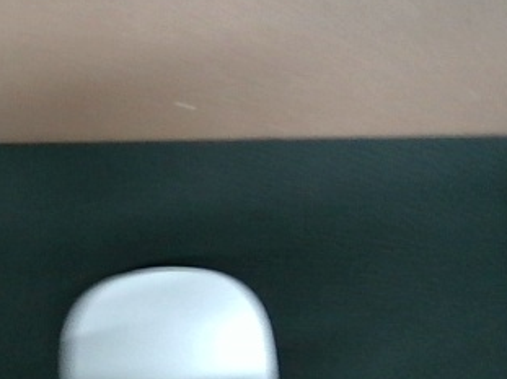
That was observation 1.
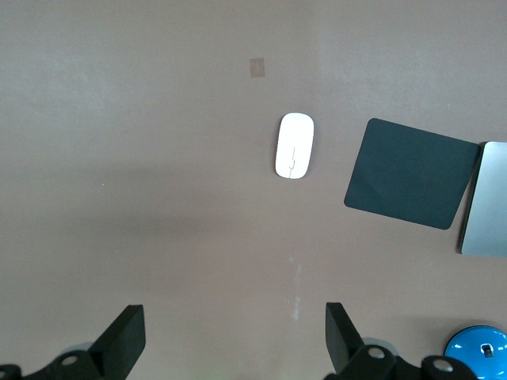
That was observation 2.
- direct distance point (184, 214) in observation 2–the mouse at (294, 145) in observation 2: 23.8 cm.
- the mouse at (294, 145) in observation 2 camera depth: 52.4 cm.
